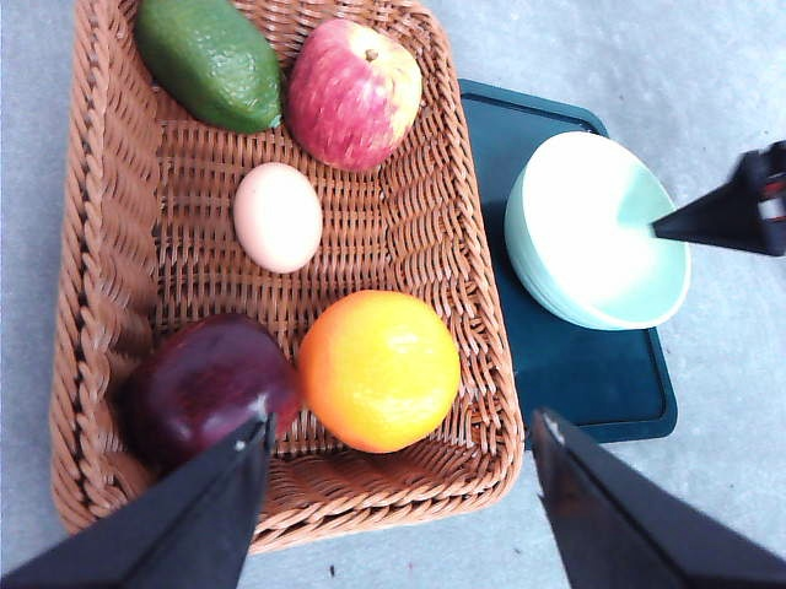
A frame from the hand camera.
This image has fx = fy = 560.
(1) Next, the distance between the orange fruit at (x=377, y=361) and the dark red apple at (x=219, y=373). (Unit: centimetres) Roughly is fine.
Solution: 7 cm.
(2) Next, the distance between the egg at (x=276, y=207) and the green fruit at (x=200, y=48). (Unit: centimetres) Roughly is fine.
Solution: 8 cm.
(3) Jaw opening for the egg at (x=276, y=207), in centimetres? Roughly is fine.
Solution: 4 cm.
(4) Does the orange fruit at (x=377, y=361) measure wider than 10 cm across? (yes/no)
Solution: No.
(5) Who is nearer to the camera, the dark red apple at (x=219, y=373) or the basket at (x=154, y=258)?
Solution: The dark red apple.
